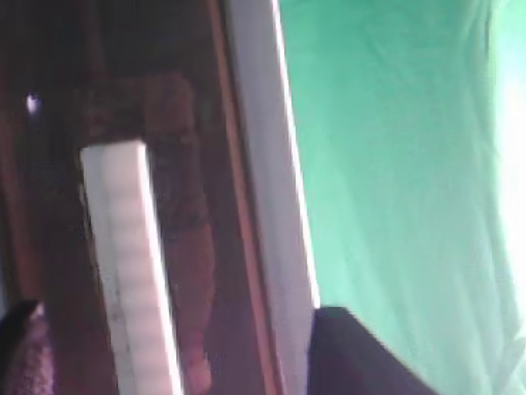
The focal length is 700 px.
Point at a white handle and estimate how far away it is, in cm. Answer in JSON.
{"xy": [115, 169], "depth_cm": 18.9}
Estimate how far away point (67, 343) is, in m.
0.222
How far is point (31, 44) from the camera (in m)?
0.218
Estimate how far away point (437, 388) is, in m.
0.449
